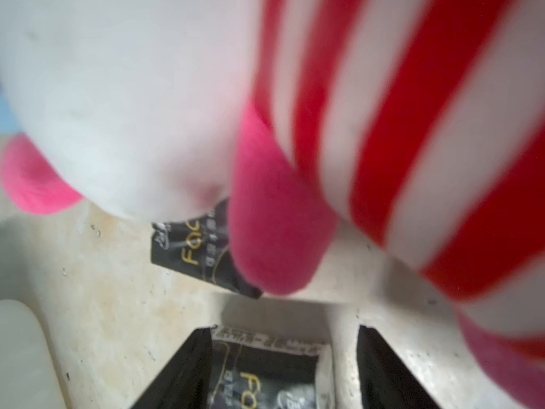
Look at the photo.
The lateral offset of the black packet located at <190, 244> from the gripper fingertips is 0.037 metres to the left.
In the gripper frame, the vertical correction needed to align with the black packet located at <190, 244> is 0.015 metres up.
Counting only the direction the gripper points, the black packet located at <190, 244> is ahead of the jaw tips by 0.034 metres.
